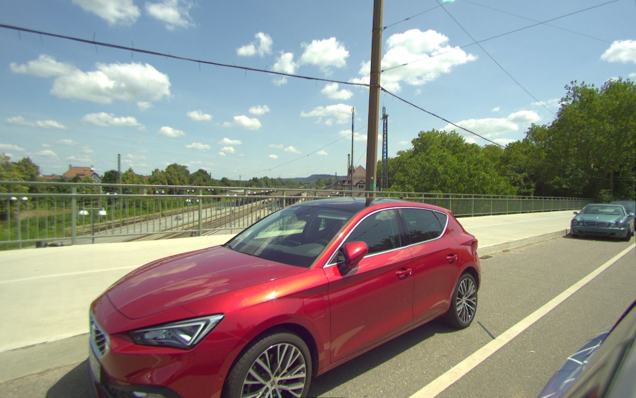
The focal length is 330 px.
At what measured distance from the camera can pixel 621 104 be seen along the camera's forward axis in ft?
125

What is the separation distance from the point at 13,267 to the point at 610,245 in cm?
1495

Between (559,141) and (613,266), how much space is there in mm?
45172

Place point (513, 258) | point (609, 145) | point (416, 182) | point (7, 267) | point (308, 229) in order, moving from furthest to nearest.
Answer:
point (609, 145) → point (416, 182) → point (513, 258) → point (7, 267) → point (308, 229)

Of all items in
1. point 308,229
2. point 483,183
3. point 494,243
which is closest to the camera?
point 308,229

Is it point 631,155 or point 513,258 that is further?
point 631,155

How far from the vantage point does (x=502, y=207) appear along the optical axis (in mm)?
20886

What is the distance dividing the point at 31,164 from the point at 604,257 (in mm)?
102130

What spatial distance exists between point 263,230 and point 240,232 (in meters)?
0.26

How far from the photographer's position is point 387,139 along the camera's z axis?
40.1 m

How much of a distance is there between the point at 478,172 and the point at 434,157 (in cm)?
345

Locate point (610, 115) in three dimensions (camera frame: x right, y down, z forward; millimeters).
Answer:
(37710, -9685, 41802)

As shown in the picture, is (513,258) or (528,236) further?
(528,236)

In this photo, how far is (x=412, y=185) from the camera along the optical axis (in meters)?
26.2

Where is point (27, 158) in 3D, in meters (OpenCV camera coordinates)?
(-67.53, -8.37, 77.68)

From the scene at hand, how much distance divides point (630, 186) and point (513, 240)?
2361 inches

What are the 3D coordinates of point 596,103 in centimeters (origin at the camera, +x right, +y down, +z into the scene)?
(3485, -1082, 4058)

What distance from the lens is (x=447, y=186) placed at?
83.2ft

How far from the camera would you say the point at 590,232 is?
12.5m

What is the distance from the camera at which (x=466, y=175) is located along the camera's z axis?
82.8ft

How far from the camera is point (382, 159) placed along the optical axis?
4012 centimetres

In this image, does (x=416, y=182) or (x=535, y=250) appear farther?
(x=416, y=182)

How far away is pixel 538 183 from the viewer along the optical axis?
42542 mm
